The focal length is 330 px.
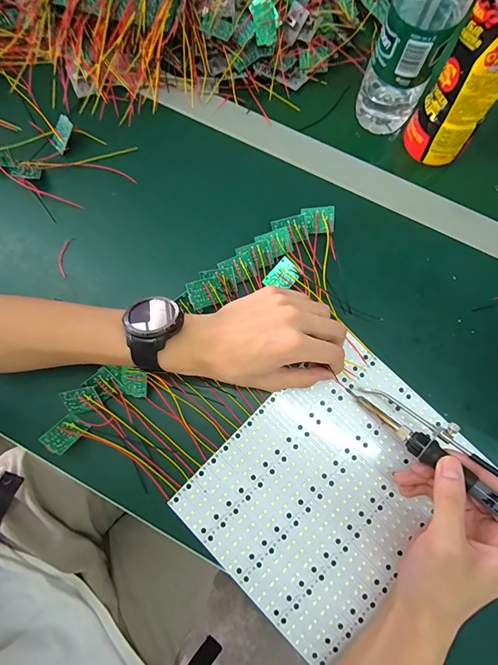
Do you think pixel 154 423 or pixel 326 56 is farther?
pixel 326 56

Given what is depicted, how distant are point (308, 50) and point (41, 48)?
0.319 m

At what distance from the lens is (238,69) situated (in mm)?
401

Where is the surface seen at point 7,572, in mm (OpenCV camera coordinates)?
(-279, 276, 385)

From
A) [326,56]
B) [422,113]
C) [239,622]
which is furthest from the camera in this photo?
[239,622]

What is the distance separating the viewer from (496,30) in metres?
0.264

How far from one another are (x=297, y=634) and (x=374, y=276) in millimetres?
336

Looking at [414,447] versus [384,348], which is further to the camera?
[384,348]

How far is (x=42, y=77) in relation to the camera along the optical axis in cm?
40.9

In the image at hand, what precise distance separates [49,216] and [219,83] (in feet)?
0.830

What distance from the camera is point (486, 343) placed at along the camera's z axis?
1.098 ft

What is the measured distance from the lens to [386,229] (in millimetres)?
364

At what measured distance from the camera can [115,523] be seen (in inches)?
18.99

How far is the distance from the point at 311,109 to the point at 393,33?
11.9 centimetres

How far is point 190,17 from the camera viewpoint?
0.384 metres

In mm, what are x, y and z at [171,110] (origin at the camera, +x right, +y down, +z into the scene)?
(-90, -259, 390)

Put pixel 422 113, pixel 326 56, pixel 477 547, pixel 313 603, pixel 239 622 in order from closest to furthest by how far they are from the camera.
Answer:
pixel 477 547, pixel 313 603, pixel 422 113, pixel 326 56, pixel 239 622

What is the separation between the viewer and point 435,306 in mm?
345

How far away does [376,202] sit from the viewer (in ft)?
1.222

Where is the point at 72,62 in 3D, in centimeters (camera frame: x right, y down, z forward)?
(-20.3, -30.9, 38.3)

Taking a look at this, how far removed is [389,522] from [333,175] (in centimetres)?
36.1

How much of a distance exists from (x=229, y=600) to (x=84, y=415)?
0.920 m
